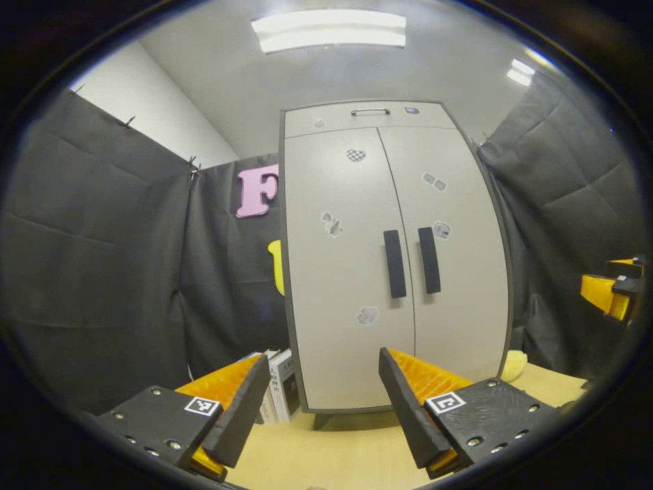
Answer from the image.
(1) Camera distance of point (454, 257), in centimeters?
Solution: Roughly 42.3 cm.
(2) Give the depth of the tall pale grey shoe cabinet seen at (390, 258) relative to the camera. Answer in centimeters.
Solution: It's about 41.0 cm away.
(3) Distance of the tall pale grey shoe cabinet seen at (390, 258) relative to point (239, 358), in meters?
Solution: It's about 0.979 m.
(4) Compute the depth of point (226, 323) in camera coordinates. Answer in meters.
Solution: Roughly 0.937 m.
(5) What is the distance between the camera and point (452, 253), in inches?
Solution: Close to 16.7 in.
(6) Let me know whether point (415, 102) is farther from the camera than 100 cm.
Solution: nope
